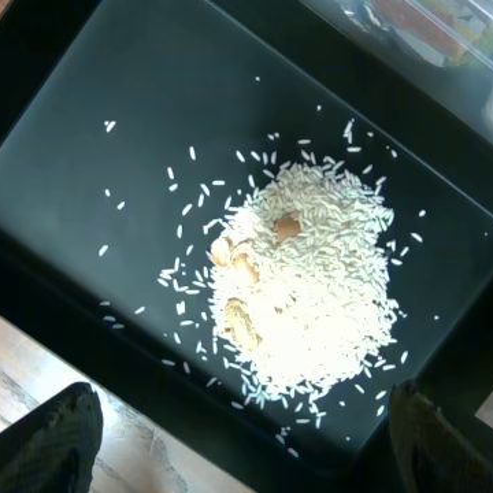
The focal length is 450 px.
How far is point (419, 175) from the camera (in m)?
0.229
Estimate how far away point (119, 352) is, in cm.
22.5
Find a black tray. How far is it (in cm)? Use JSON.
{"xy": [2, 212], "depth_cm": 22.7}
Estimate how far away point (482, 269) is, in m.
0.233
